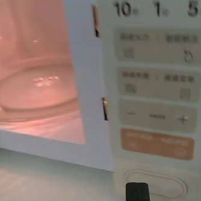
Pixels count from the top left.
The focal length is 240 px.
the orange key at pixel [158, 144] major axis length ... 6 centimetres
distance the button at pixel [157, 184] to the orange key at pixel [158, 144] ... 5 centimetres
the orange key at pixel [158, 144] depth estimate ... 19 centimetres
